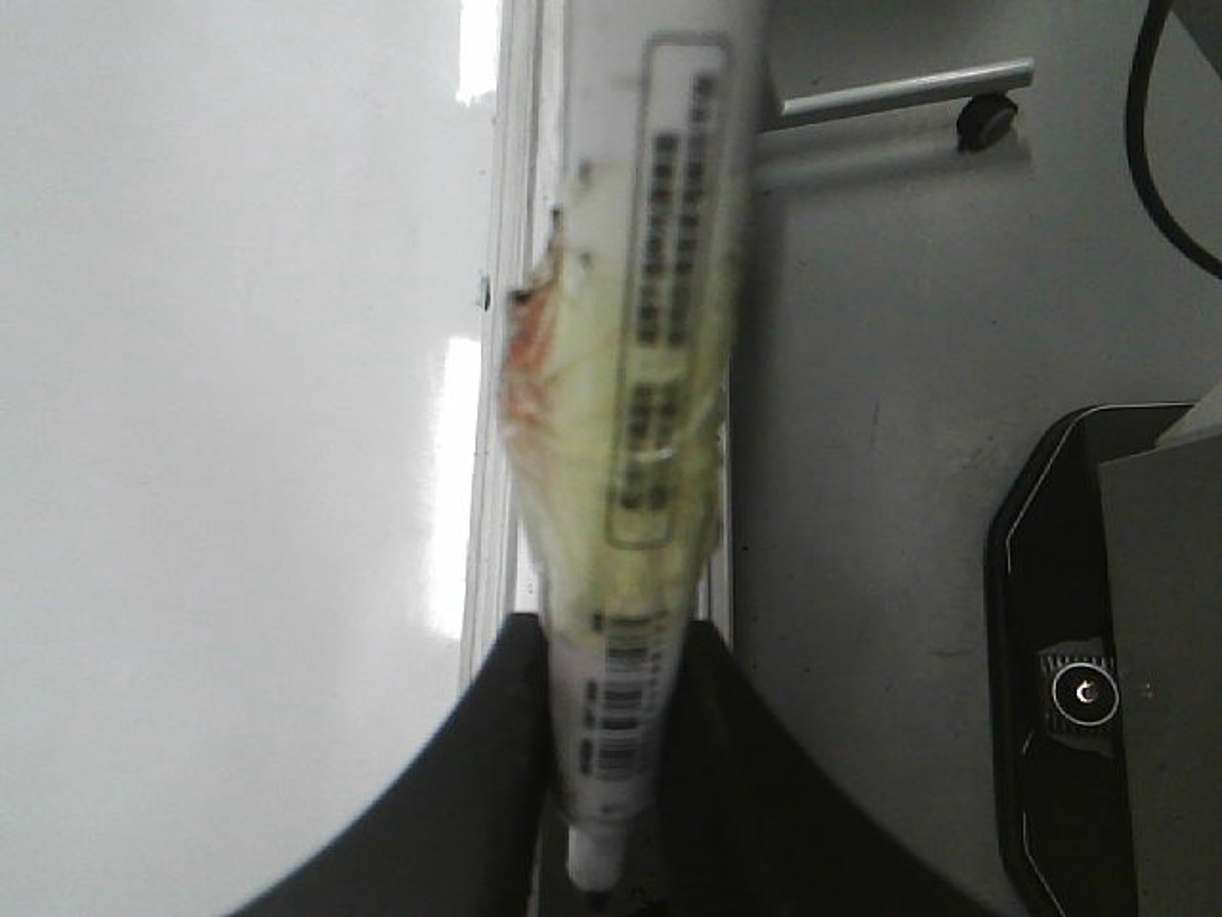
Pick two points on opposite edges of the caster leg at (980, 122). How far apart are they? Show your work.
Real size ≈ 6.3 cm
Edges: (957, 122), (1012, 122)
Size in pixels = 1012 - 957 = 55 px
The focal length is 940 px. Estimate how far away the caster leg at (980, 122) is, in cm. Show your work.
Depth = focal length × real size / size in pixels = 940 × 6.3 / 55 = 107.7 cm
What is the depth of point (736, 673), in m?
0.098
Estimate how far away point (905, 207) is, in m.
1.138
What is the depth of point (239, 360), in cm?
22.0
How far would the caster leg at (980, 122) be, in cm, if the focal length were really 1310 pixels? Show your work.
Depth = focal length × real size / size in pixels = 1310 × 6.3 / 55 = 150.1 cm
